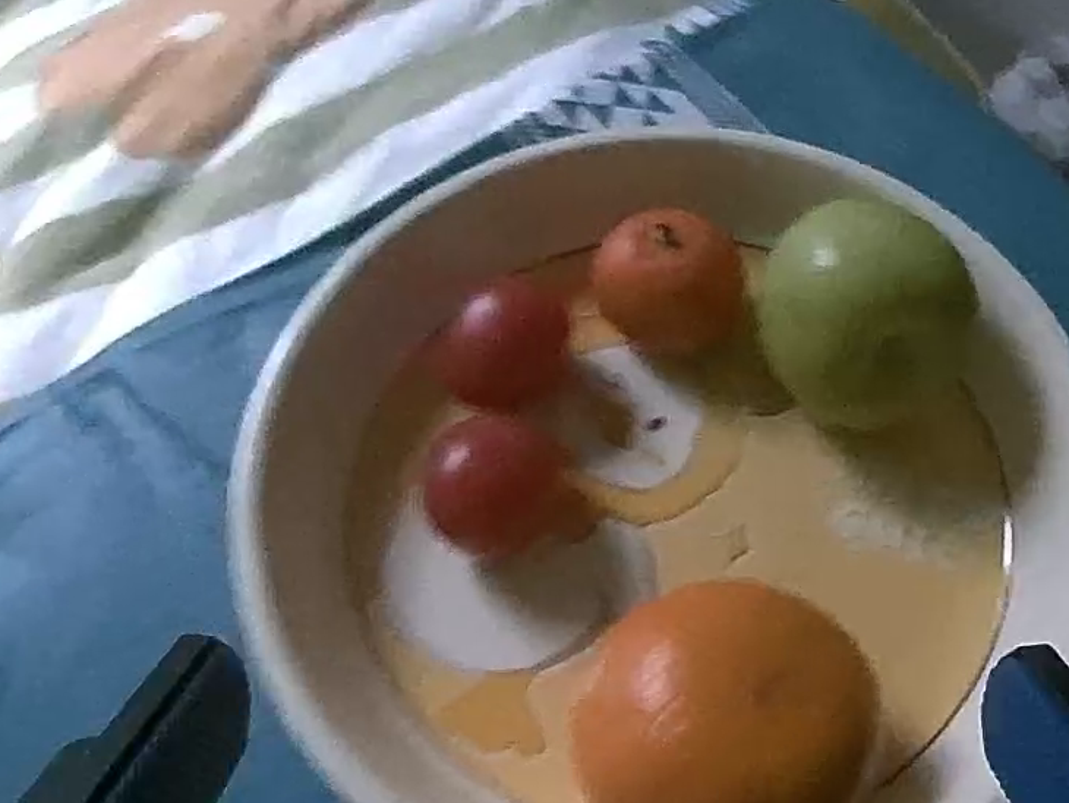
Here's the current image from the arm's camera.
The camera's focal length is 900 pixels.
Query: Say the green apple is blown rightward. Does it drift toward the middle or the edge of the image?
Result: The edge.
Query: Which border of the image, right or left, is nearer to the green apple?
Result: Right.
